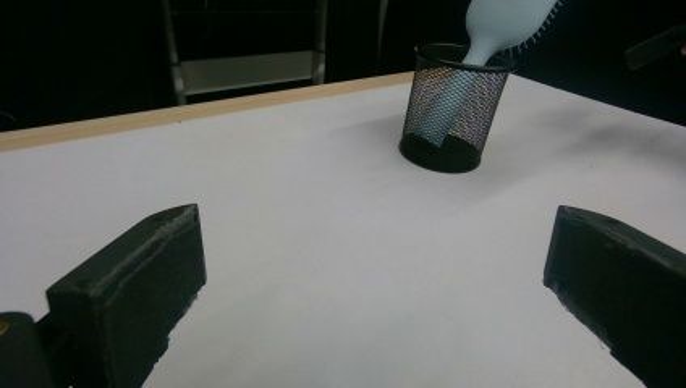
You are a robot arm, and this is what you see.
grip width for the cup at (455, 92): 0.075 m
